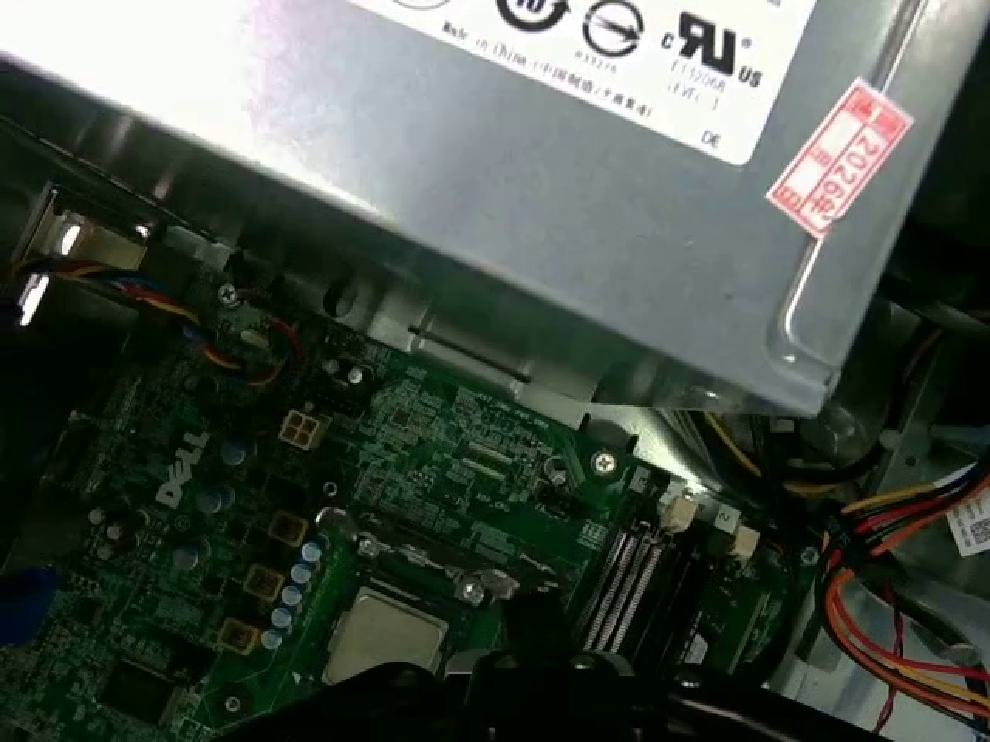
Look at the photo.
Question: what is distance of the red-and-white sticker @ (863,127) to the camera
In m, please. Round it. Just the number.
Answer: 0.06

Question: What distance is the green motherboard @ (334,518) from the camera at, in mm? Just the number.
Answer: 197

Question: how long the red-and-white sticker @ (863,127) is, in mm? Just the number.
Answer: 15

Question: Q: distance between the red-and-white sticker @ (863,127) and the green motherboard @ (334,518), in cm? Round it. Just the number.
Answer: 18

